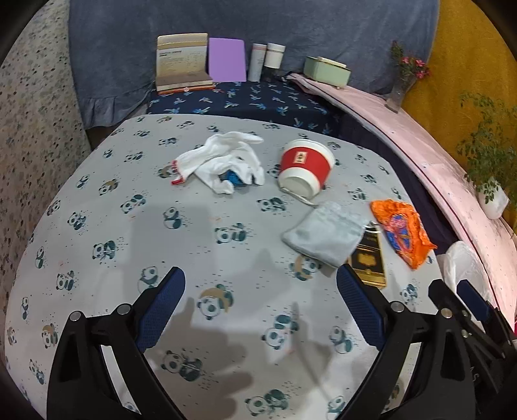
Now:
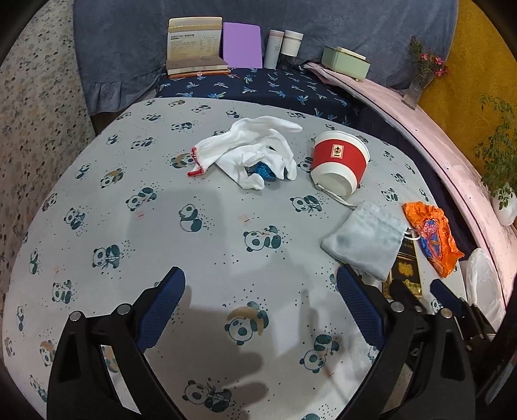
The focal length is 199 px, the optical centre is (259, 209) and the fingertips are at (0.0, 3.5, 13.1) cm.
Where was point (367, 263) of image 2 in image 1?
[324, 253]
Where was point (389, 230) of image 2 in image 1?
[349, 225]
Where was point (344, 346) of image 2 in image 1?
[303, 327]
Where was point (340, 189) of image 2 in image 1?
[303, 191]
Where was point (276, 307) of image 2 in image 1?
[240, 289]
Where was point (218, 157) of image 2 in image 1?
[196, 168]
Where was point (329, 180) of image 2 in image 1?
[292, 183]
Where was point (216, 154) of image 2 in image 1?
[193, 165]
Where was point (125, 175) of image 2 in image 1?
[119, 185]
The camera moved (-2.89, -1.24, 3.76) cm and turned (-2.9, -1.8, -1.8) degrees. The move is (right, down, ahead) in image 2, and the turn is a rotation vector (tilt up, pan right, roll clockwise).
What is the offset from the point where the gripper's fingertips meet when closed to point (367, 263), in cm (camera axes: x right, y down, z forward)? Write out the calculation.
In image 1: (324, 253)
Lens distortion: too large to triangulate
Depth by eye ≈ 16.3 cm
Right of the camera ≈ 10.2 cm
Down from the camera ≈ 5.0 cm
Offset = (right, down, depth) − fingertips = (10.2, 5.0, 16.3) − (0.0, 3.5, 13.1) = (10.2, 1.5, 3.2) cm
Would closing now pinch that exact spot? no
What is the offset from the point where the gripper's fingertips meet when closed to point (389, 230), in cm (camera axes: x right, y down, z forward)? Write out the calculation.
In image 1: (349, 225)
Lens distortion: too large to triangulate
Depth by eye ≈ 19.2 cm
Right of the camera ≈ 14.9 cm
Down from the camera ≈ 2.4 cm
Offset = (right, down, depth) − fingertips = (14.9, 2.4, 19.2) − (0.0, 3.5, 13.1) = (14.9, -1.1, 6.1) cm
Would closing now pinch that exact spot? no
